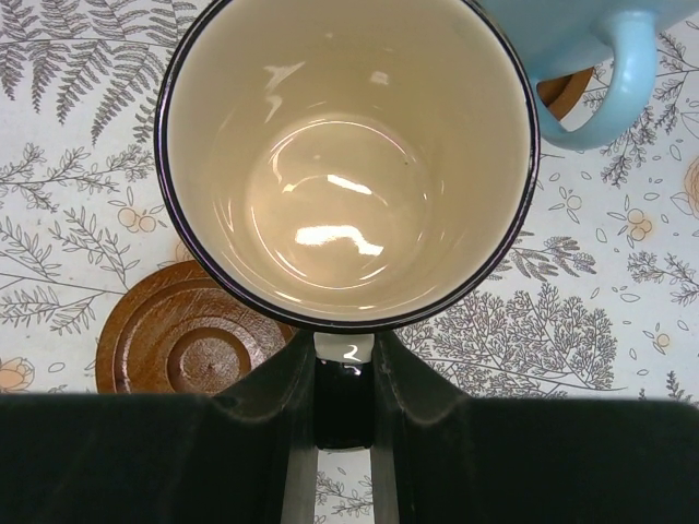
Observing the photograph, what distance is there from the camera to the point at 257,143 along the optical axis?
0.425 ft

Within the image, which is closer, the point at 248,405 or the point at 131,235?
the point at 248,405

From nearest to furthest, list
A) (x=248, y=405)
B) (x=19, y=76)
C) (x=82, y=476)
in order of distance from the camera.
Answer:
(x=82, y=476) < (x=248, y=405) < (x=19, y=76)

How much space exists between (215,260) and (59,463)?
69 millimetres

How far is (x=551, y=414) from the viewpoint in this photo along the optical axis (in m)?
0.033

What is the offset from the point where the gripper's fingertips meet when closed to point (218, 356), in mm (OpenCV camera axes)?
(-64, 26, 65)

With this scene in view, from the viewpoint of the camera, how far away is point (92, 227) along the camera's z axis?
0.214 metres

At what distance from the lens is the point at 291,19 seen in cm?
10.7

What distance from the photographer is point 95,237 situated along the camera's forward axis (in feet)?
0.703

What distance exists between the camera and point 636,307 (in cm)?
23.8

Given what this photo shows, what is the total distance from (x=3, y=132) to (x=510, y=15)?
9.35 inches

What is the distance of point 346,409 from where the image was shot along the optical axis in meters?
0.110

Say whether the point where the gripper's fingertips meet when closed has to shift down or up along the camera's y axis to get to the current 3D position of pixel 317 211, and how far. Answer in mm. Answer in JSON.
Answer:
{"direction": "up", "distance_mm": 37}

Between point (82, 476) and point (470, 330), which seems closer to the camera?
point (82, 476)

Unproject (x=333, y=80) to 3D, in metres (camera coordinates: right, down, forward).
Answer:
(-0.005, -0.055, 0.125)

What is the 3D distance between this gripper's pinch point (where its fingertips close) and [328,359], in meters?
0.042

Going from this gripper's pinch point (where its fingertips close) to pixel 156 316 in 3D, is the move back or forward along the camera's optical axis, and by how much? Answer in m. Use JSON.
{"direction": "forward", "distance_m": 0.060}

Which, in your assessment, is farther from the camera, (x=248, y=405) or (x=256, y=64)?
(x=256, y=64)

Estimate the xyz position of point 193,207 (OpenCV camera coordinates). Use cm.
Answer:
(-3.7, -1.4, 10.3)

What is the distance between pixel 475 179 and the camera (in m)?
0.118

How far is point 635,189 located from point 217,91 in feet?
0.752

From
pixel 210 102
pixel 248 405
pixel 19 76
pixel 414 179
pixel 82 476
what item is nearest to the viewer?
pixel 82 476

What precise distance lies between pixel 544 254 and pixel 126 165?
22.3cm

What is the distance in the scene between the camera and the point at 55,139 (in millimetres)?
211

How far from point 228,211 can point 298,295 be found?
0.031 meters

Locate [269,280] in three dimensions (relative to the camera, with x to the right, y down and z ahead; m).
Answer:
(-0.023, 0.004, 0.124)
